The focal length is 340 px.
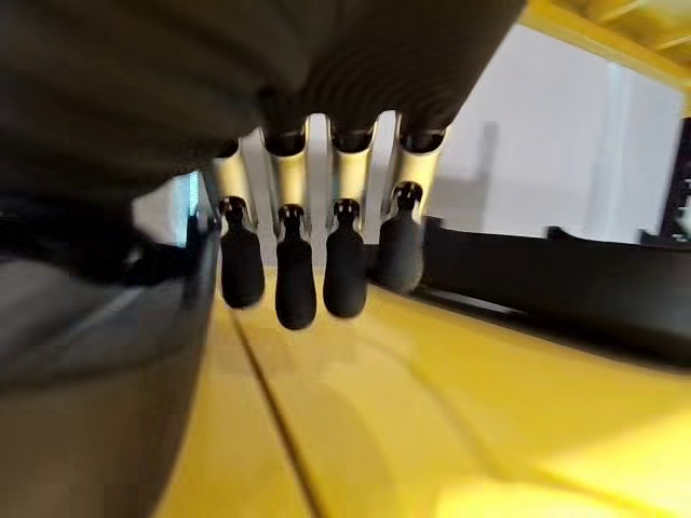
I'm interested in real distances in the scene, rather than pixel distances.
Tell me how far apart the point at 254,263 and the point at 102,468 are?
69 millimetres

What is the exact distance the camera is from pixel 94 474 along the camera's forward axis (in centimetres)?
8.5

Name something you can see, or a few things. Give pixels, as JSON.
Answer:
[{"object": "dark wall", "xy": [561, 282]}]

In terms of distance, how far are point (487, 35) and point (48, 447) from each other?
12.7 cm

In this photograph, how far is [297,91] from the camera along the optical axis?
6.9 cm

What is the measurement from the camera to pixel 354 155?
4.15 inches

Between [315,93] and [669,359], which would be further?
[669,359]

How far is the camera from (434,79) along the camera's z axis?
0.071m

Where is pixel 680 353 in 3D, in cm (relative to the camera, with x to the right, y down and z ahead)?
(19.2, 4.3, 18.4)

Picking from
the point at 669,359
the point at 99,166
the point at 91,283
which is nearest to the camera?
the point at 99,166

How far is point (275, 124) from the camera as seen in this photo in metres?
0.085

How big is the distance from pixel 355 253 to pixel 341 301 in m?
0.018

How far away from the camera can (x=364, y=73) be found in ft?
0.224

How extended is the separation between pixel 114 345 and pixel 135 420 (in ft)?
0.070

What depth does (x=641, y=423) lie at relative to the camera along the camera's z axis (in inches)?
5.29

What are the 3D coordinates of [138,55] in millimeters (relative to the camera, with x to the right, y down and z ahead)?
(-29, -33, 52)

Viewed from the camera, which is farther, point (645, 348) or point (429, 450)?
point (645, 348)

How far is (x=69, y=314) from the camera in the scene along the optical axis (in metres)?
0.089
